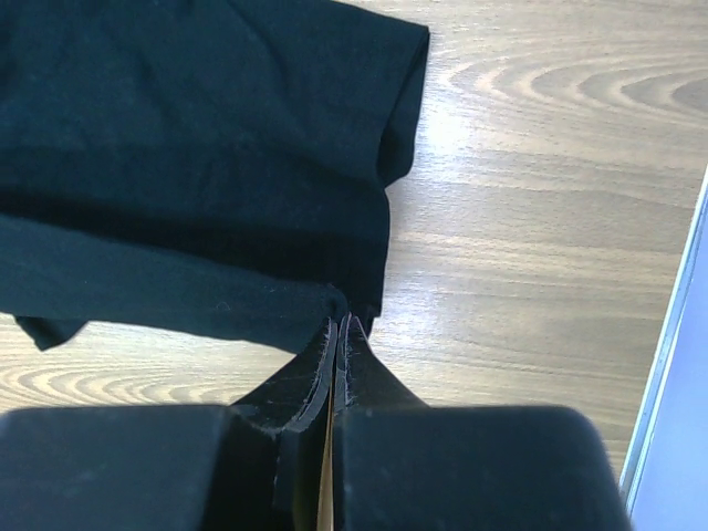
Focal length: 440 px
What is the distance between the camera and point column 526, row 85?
The distance from the camera to point column 526, row 85 is 0.241 m.
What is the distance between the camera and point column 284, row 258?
The distance from the camera to point column 284, row 258 is 0.262 m.
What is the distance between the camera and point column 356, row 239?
The distance from the camera to point column 356, row 239 is 0.256 m.
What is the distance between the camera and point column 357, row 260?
The distance from the camera to point column 357, row 260 is 0.259 m.
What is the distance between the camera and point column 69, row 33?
The distance from the camera to point column 69, row 33 is 0.239 m.
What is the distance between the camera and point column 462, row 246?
The distance from the camera to point column 462, row 246 is 0.264 m.
